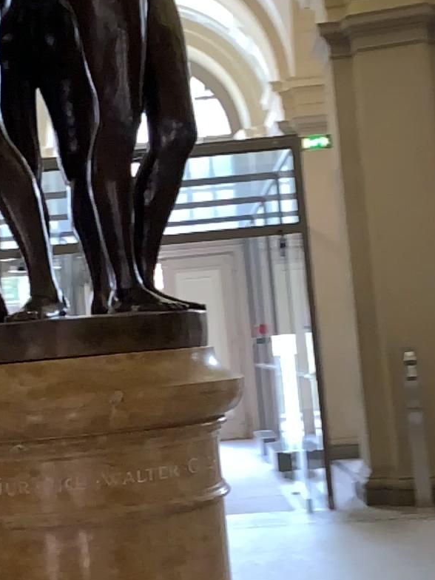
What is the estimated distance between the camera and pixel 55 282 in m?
1.88

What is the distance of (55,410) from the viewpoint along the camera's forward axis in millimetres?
1582

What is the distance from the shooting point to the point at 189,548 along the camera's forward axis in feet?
5.49

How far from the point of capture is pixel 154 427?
1.64 metres

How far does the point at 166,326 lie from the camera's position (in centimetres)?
168

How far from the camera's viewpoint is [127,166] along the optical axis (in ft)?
5.72

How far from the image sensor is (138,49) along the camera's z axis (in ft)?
5.71
